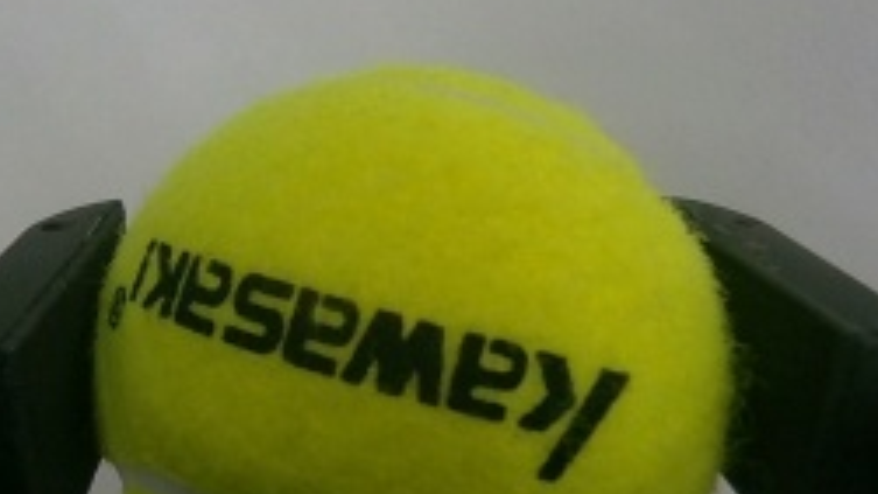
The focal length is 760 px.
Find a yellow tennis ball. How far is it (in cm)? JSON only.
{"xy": [411, 355], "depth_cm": 6.7}
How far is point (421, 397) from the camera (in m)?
0.066
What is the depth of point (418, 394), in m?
0.066
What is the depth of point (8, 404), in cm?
7.1
